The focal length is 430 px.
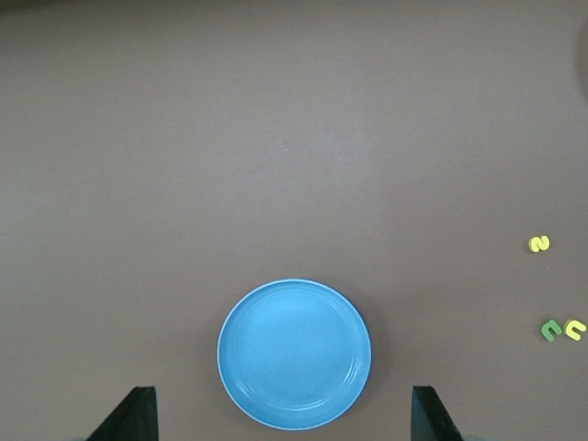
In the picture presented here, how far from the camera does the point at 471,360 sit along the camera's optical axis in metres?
0.564

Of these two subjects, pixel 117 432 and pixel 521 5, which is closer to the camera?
pixel 117 432

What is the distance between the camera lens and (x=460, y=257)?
56.4 cm

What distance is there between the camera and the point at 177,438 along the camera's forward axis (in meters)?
0.580

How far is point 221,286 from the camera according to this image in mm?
577

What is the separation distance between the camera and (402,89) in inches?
22.30

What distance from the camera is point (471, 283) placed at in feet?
1.850

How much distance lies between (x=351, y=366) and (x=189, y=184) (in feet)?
1.054

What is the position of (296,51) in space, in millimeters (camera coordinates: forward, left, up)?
(572, -4, 221)

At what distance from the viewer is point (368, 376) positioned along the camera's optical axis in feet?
1.872

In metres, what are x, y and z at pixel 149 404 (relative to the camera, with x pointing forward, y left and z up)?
(0.146, 0.049, -0.063)

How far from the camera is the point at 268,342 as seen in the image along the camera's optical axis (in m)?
0.569

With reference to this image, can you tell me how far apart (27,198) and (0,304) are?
0.147 m

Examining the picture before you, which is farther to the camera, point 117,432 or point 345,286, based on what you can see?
point 345,286

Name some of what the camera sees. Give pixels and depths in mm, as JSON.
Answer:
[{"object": "blue plate", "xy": [294, 355], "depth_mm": 567}]

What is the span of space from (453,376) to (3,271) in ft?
2.035

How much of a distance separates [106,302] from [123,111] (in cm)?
25.4
